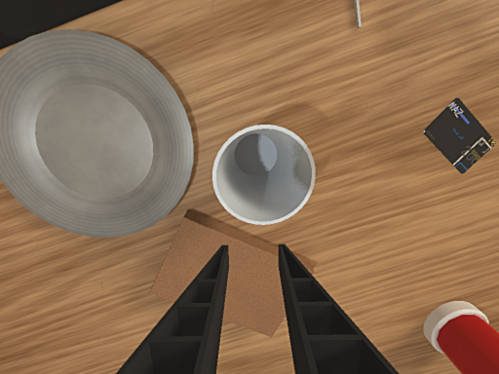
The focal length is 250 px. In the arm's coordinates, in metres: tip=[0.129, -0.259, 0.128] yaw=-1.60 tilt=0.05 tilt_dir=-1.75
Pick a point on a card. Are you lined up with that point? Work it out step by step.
Card: at (459, 135)
Where the gripper would land: (244, 167)
Offset right in the image ≈ 0.269 m
Offset up in the image ≈ 0.033 m
Image right, in the arm's axes = (cos(yaw), sin(yaw)) = (cos(-1.60), sin(-1.60)) = (-0.029, -1.000)
Image up, in the arm's axes = (-sin(yaw), cos(yaw)) = (1.000, -0.029)
Move = offset right · image right + offset up · image up = 0.269 · (-0.029, -1.000) + 0.033 · (1.000, -0.029) = (0.025, -0.270) m
Goal = tip + move = (0.129, -0.259) + (0.025, -0.270) = (0.154, -0.529) m
Length of the move = √(0.025² + (-0.270)²) = 0.271 m
Lined up (within 0.02 m)? 0.271 ≥ 0.02, so no
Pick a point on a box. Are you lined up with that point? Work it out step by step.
Box: at (246, 273)
Where the gripper would land: (244, 167)
Offset right in the image ≈ -0.002 m
Offset up in the image ≈ -0.137 m
Image right, in the arm's axes = (cos(yaw), sin(yaw)) = (cos(-1.60), sin(-1.60)) = (-0.029, -1.000)
Image up, in the arm's axes = (-sin(yaw), cos(yaw)) = (1.000, -0.029)
Move = offset right · image right + offset up · image up = -0.002 · (-0.029, -1.000) + (-0.137) · (1.000, -0.029) = (-0.137, 0.006) m
Goal = tip + move = (0.129, -0.259) + (-0.137, 0.006) = (-0.008, -0.253) m
Length of the move = √((-0.137)² + 0.006²) = 0.137 m
Lined up (within 0.02 m)? 0.137 ≥ 0.02, so no
